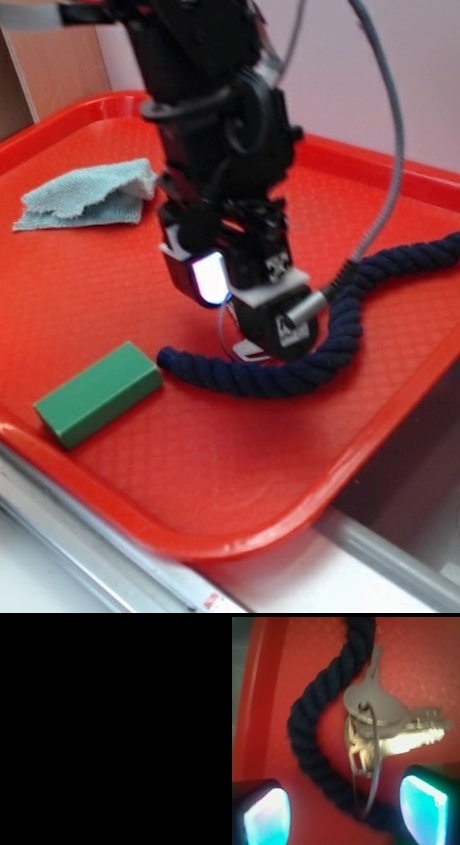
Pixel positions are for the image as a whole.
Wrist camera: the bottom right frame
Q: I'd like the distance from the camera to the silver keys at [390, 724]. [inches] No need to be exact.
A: about 3 inches
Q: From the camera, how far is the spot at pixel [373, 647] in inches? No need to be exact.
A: about 4 inches
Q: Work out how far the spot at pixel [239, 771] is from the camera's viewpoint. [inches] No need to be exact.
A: about 4 inches
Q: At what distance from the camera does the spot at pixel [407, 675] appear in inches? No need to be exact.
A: about 4 inches
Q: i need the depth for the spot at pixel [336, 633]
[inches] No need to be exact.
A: about 4 inches
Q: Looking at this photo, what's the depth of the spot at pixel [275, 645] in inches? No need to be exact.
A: about 4 inches
